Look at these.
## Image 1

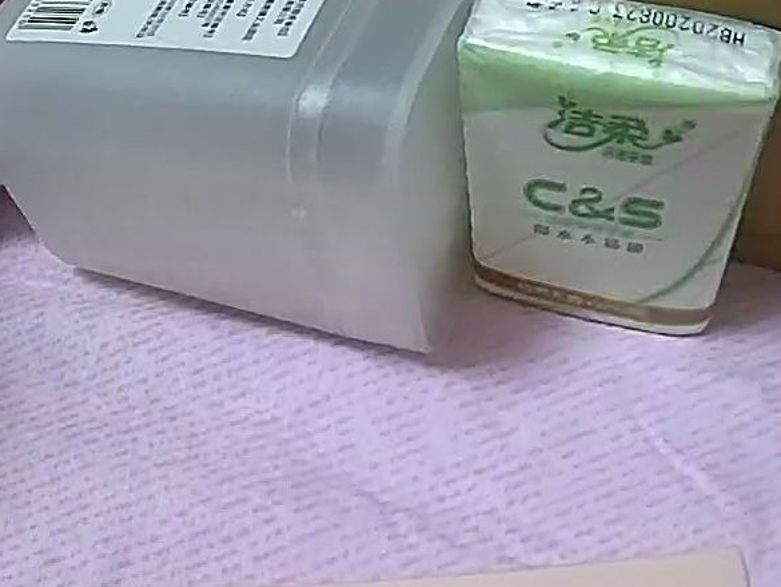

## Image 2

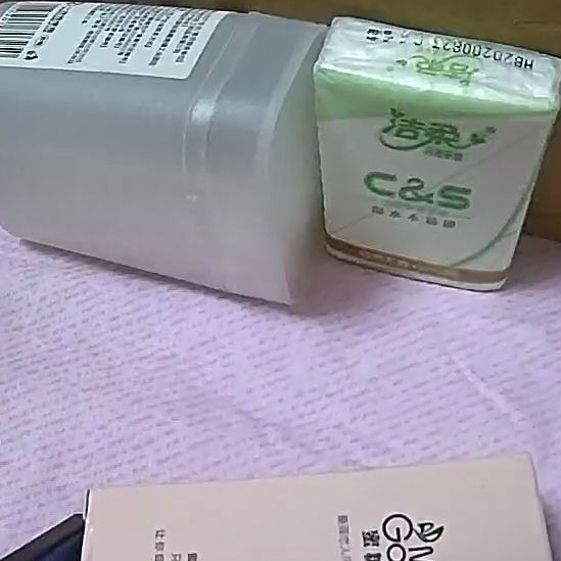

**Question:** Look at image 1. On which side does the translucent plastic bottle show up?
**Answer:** left

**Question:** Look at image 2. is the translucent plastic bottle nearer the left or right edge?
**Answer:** left

